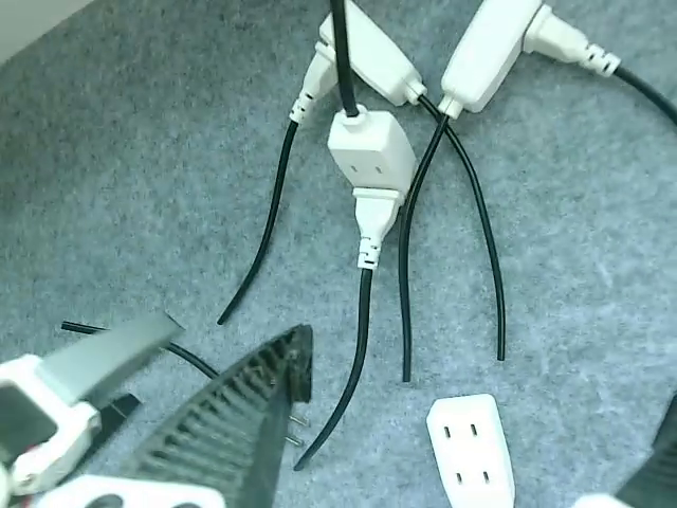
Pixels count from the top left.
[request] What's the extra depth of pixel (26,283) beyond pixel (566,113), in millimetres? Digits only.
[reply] 157
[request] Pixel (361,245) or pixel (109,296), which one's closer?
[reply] pixel (361,245)
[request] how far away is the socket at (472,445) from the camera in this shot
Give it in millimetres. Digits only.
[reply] 212
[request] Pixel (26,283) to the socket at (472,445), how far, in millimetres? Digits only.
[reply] 344
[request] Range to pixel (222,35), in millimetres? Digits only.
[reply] 284
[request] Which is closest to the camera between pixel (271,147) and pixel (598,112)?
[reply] pixel (598,112)
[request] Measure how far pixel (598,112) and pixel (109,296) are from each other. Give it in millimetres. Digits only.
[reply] 311
